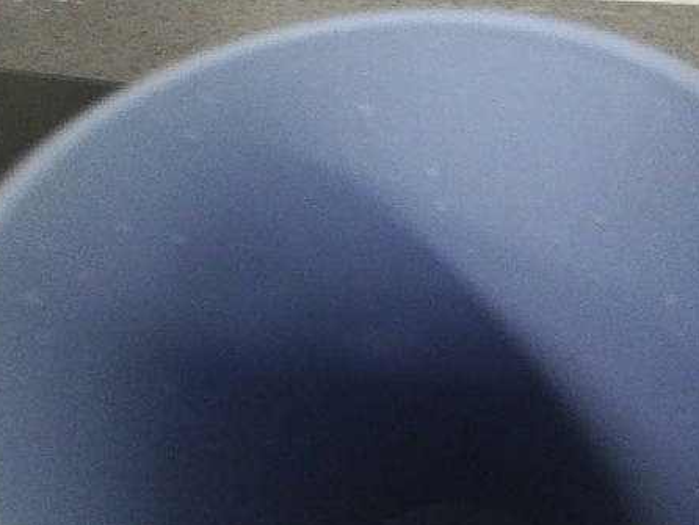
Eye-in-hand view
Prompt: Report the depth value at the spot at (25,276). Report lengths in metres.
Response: 0.084 metres

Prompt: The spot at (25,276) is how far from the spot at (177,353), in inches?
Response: 0.9 inches

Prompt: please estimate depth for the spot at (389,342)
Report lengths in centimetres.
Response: 12.7 centimetres

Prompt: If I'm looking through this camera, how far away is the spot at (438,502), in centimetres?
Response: 15.9 centimetres

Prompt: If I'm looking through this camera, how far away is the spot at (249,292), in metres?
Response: 0.109 metres

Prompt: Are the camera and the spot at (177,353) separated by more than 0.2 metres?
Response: no

